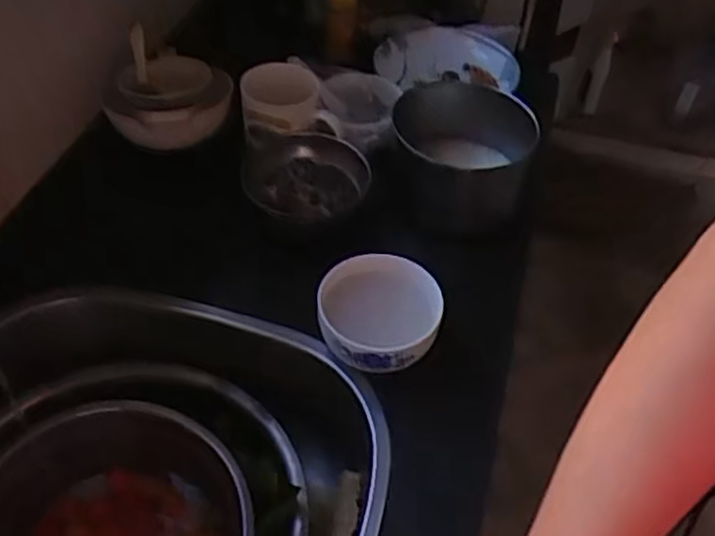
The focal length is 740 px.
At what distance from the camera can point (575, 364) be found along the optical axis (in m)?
1.428

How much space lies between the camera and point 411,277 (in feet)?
2.094

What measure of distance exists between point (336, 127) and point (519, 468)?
964 millimetres

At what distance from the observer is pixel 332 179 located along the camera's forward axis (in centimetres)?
70.5

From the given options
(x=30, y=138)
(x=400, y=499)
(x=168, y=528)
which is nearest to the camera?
(x=400, y=499)

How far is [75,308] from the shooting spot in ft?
2.142

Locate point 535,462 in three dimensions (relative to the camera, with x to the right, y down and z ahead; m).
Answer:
(0.353, 0.385, 1.456)

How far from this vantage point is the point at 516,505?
1425mm

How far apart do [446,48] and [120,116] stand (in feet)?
1.291

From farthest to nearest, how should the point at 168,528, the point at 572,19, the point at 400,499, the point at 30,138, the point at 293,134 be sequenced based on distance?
the point at 572,19
the point at 30,138
the point at 293,134
the point at 168,528
the point at 400,499

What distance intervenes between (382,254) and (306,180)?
0.115 meters

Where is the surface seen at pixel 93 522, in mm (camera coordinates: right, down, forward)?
(-220, 212, 612)

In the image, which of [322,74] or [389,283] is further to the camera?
[322,74]

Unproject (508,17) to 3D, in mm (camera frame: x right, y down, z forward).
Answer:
(250, -415, 1216)

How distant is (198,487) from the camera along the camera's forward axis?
640 millimetres

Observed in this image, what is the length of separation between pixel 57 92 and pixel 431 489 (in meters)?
0.761

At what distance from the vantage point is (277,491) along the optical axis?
62.2 cm

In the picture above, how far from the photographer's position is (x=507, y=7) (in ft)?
3.882

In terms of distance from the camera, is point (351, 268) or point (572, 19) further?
point (572, 19)

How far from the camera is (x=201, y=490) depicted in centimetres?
63.8

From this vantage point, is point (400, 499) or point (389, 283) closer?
point (400, 499)

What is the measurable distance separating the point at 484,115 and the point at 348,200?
0.175 metres

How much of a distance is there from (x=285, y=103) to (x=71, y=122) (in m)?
0.480
